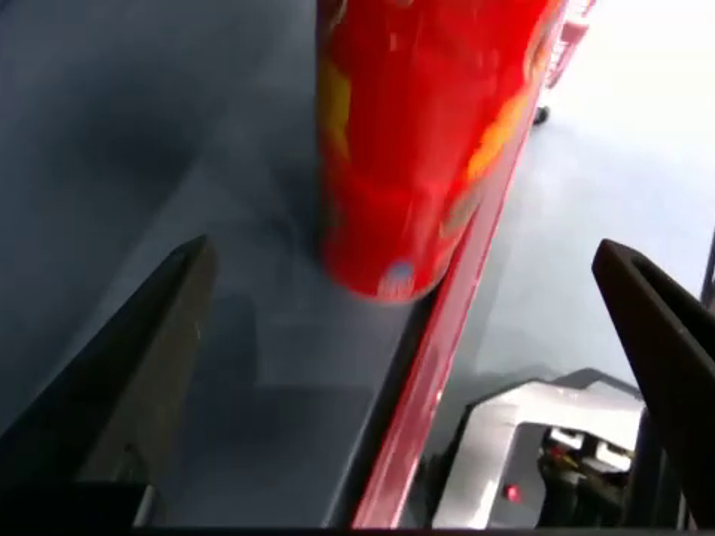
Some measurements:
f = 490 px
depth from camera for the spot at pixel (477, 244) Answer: 10.7 in
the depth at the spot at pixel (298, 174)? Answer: 10.5 in
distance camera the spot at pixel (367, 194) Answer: 6.3 in
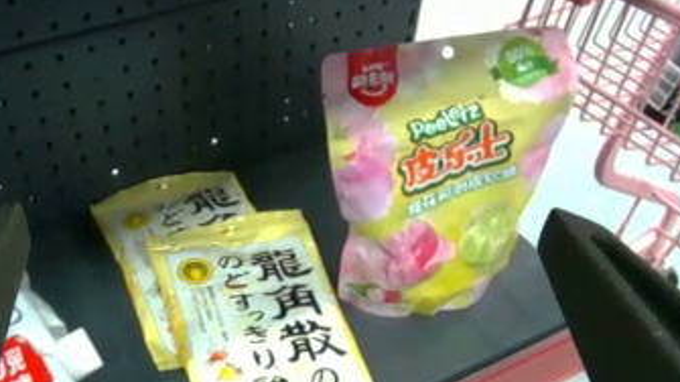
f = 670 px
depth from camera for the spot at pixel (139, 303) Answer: 19.3 in
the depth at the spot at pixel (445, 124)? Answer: 17.9 in
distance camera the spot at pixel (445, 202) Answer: 19.0 in
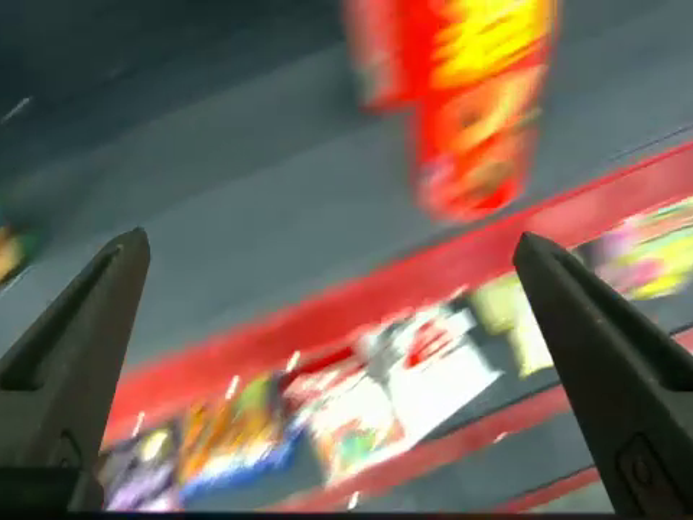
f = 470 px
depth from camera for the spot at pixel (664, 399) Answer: 3.2 in
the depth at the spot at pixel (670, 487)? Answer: 3.1 in
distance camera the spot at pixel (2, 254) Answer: 14.1 in
